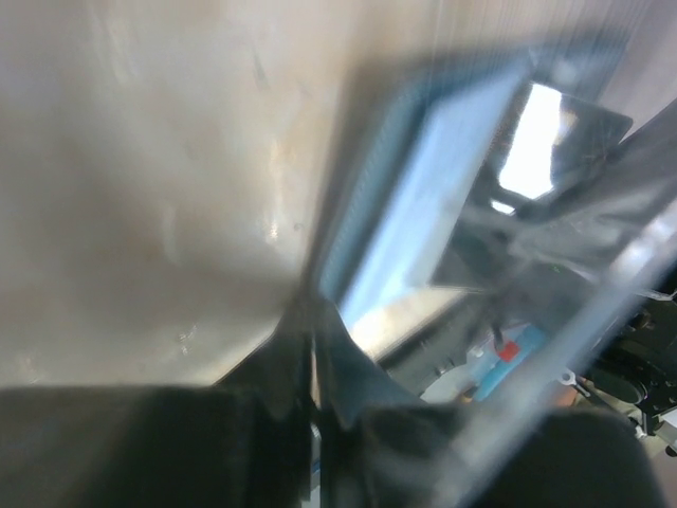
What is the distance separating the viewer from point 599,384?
385 millimetres

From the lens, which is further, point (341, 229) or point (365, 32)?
point (341, 229)

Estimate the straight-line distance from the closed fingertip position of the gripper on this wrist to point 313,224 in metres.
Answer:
0.038

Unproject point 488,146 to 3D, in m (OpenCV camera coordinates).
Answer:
(0.053, -0.039, 0.167)

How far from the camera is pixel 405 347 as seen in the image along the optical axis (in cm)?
28.0

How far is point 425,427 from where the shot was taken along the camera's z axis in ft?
0.105

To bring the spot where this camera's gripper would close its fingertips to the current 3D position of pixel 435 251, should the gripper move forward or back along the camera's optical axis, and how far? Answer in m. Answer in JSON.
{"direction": "forward", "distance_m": 0.052}

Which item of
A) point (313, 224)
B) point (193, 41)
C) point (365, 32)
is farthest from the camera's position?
point (313, 224)

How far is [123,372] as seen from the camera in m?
0.102

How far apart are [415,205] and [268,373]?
9.1 cm

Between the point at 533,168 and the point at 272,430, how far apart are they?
19.5cm

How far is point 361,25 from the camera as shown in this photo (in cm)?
8.9

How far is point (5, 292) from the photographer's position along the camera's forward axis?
6.9cm

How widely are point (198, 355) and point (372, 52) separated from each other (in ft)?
0.285

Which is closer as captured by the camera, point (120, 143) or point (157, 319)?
point (120, 143)

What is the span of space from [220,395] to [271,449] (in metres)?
0.016

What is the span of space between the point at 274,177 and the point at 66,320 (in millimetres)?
50

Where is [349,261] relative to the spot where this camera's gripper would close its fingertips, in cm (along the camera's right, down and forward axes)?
(1.2, -1.7, 0.1)

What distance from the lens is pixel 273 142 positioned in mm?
92

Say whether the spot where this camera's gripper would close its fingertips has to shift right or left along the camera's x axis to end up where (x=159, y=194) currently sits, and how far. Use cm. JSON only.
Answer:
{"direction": "left", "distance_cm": 2.3}

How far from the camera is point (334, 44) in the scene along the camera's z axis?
3.43 inches

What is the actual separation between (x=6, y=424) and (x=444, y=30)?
113mm

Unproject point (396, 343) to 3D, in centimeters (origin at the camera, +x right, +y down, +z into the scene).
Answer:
(3.2, 5.1, 26.2)

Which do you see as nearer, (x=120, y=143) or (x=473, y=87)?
(x=120, y=143)

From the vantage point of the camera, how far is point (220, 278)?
0.108m

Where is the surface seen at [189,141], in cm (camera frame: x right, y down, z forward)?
(-2.6, -1.9, 7.7)

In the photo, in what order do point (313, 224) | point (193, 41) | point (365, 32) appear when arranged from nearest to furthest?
point (193, 41)
point (365, 32)
point (313, 224)
